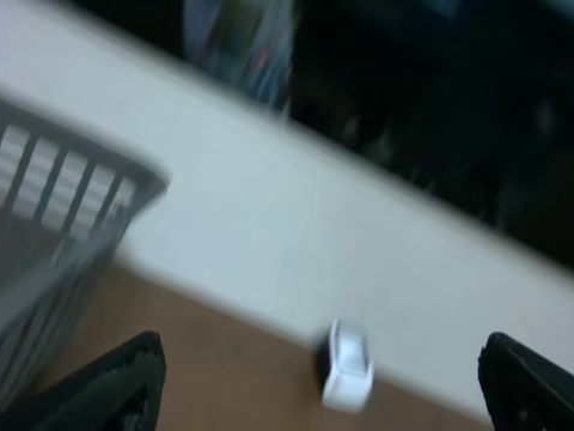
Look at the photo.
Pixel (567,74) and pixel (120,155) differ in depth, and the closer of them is pixel (120,155).
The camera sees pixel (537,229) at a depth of 75.9 cm.
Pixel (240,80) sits 71.7 cm from the camera.
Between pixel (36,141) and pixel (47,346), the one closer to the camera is pixel (47,346).
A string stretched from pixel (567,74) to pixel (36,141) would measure 87.1 cm.
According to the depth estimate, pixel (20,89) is 71.2 cm from the camera.
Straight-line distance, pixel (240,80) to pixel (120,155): 30.1 cm.
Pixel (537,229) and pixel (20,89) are 101.2 cm apart.
